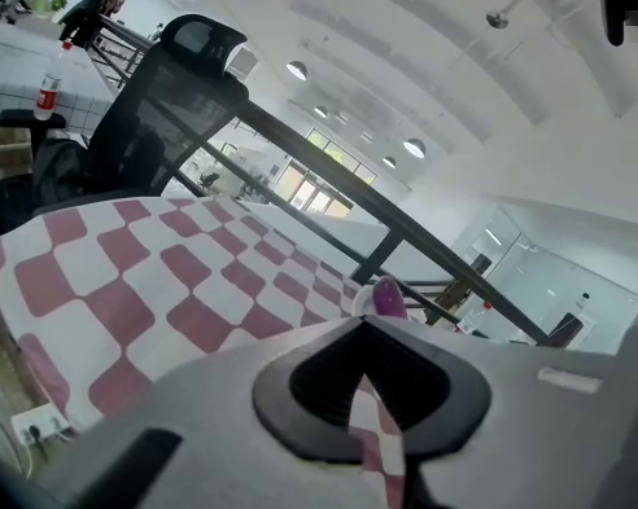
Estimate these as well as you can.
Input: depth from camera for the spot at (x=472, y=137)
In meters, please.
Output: about 2.768 m
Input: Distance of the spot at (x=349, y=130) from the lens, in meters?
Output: about 5.083 m
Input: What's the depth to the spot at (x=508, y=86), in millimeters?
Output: about 1353 mm
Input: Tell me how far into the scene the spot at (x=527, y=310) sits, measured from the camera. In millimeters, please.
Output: about 2364 mm
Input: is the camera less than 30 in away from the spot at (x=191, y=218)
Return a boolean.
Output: true
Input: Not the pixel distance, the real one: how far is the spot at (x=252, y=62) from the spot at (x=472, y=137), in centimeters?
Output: about 557.6 cm
